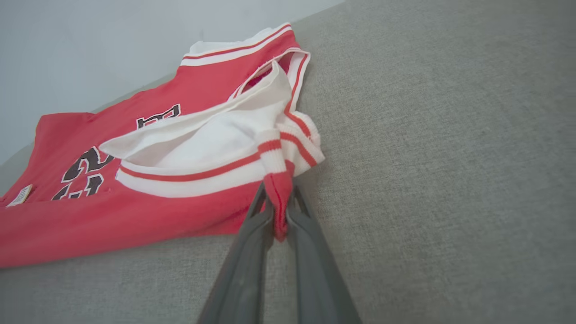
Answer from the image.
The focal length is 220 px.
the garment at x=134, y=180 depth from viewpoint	15.8 cm
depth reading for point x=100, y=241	15.9 cm
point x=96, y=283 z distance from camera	15.9 cm
